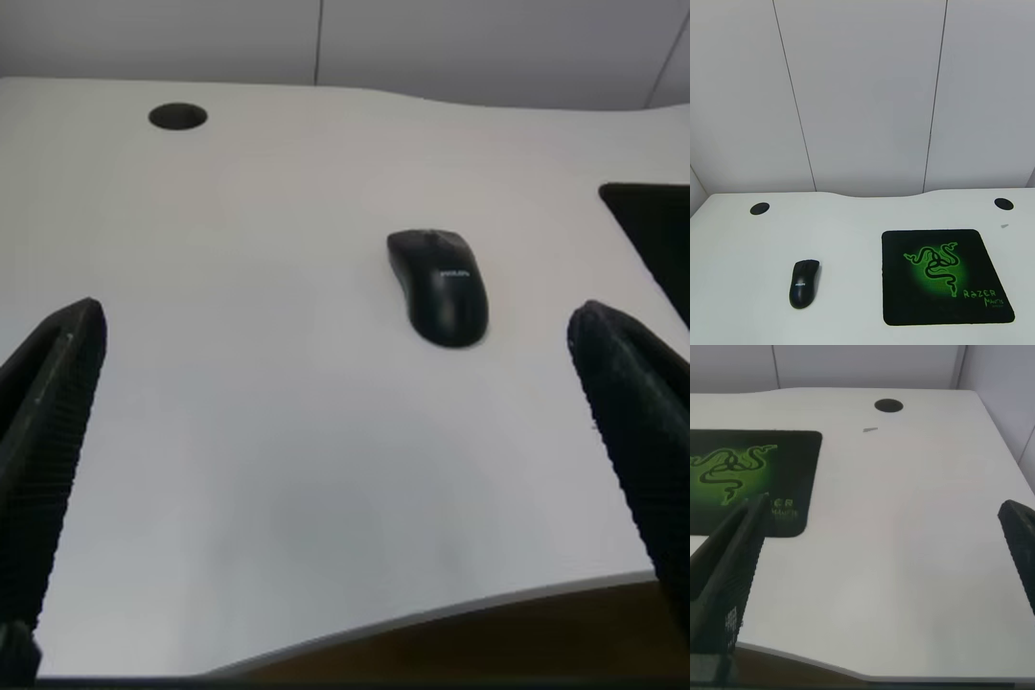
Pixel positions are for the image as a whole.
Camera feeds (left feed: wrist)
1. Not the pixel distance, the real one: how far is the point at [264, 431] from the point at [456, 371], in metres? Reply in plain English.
The direct distance between the point at [264, 431] and the point at [456, 371] works out to 0.134 m.
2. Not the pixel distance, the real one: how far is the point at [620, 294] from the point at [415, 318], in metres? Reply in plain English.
The direct distance between the point at [620, 294] and the point at [415, 318] works out to 0.170 m.
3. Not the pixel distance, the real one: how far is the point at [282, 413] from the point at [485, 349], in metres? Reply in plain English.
The direct distance between the point at [282, 413] and the point at [485, 349] works out to 0.149 m.
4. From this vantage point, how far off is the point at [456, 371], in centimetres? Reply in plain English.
The range from the camera to the point at [456, 371] is 41.1 cm.
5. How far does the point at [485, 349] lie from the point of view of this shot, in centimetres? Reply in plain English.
The point at [485, 349] is at a depth of 42.7 cm.
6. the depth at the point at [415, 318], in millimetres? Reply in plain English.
The point at [415, 318] lies at roughly 433 mm from the camera.
